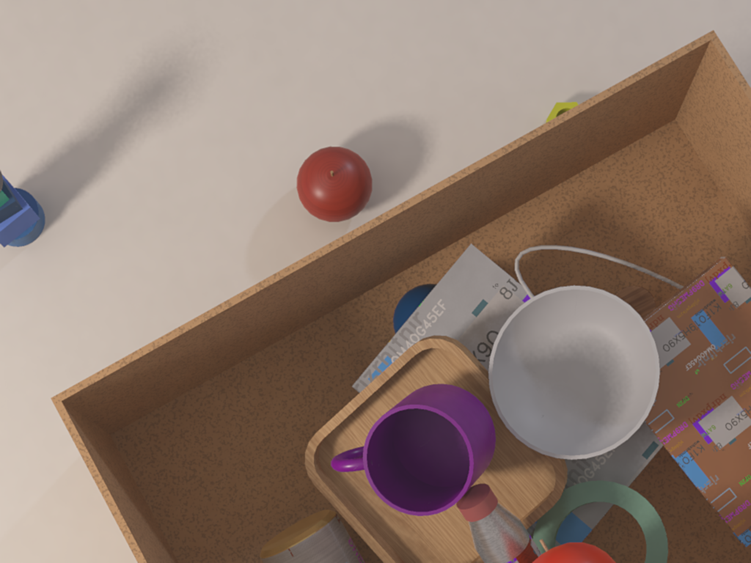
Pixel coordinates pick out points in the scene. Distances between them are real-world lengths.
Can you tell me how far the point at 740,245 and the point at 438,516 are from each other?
380 mm

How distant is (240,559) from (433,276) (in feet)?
1.004

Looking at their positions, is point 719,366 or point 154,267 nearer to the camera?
point 719,366

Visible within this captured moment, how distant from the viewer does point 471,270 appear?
1.541 meters

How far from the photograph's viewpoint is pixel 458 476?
1.450 meters

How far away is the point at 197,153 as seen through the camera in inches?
65.49

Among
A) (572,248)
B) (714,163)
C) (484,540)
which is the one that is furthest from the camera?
(714,163)

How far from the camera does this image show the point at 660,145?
5.407ft

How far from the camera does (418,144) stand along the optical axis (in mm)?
1659

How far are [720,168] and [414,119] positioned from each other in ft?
0.926

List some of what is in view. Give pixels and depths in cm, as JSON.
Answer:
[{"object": "bottle", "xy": [496, 528], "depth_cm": 140.3}, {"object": "mug", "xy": [425, 450], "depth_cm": 145.4}]

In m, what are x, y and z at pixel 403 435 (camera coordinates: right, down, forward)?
(0.023, 0.125, 1.458)

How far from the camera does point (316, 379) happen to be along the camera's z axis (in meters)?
1.614

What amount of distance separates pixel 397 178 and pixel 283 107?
0.126 m

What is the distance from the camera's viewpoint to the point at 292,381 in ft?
5.296

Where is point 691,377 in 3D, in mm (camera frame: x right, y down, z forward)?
(257, 79, 1469)

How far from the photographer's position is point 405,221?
1456 millimetres

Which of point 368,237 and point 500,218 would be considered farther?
point 500,218
